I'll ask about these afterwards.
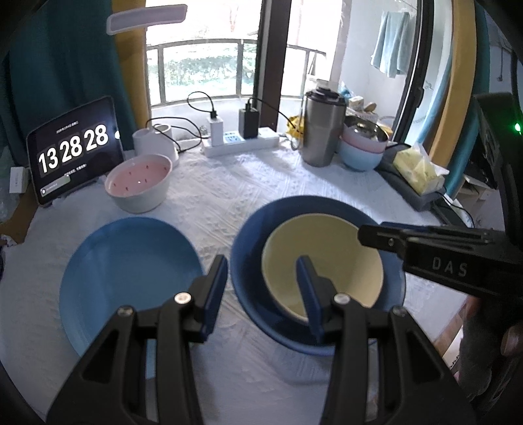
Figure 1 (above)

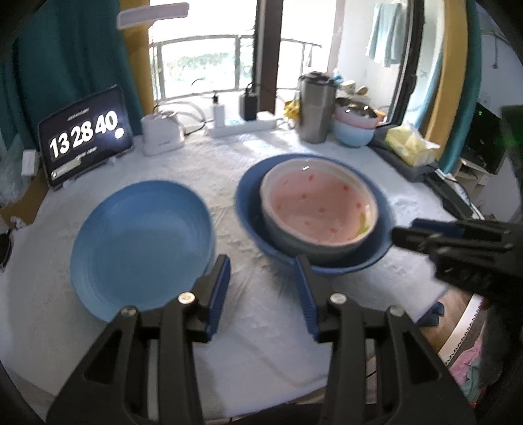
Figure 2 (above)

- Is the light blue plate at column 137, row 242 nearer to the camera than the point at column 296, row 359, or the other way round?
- The point at column 296, row 359 sits closer.
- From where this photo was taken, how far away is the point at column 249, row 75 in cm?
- 172.6 cm or so.
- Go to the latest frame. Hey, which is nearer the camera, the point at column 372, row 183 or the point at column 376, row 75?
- The nearer one is the point at column 372, row 183.
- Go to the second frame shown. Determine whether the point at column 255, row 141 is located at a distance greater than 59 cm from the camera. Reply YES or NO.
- NO.
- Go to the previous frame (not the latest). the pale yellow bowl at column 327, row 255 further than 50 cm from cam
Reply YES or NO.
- NO.
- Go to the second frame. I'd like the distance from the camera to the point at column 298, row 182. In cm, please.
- It's 23.8 cm away.
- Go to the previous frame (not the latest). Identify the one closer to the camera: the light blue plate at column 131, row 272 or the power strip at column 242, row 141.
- Going with the light blue plate.
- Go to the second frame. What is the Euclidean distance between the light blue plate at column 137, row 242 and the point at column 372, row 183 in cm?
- Looks like 30.3 cm.
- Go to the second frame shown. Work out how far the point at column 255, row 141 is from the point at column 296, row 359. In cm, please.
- About 42.1 cm apart.
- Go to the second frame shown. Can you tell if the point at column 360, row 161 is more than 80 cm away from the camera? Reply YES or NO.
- NO.
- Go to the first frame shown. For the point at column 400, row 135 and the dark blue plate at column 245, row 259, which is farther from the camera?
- The point at column 400, row 135 is more distant.
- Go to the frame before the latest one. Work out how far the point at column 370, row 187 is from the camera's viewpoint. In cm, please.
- About 38.5 cm from the camera.
